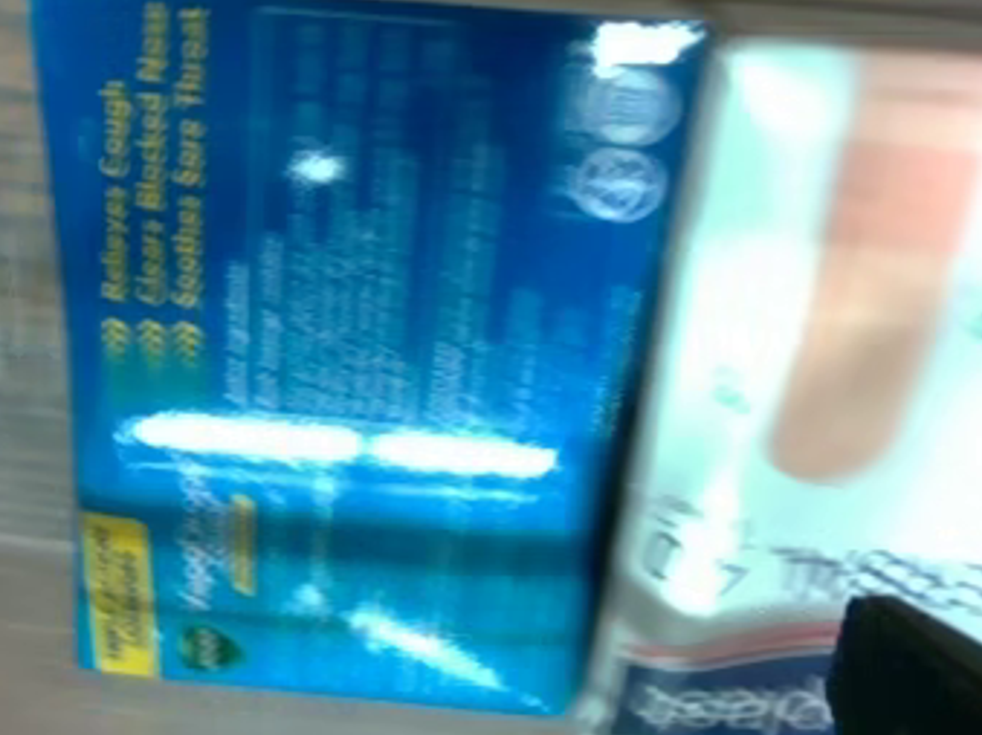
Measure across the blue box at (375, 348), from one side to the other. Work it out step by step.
True size ≈ 7.8 cm
Opposite edges: (67, 325), (627, 368)
Apparent size = sqrt((627 - 67)^2 + (368 - 325)^2) = 562 px
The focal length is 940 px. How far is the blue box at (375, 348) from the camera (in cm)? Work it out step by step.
Depth = focal length * true size / apparent size = 940 * 7.8 / 562 = 13.0 cm
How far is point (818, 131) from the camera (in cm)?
11.0
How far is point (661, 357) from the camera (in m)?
0.126
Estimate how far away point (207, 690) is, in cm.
20.0
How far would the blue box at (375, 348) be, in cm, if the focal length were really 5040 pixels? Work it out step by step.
Depth = focal length * true size / apparent size = 5040 * 7.8 / 562 = 70.0 cm
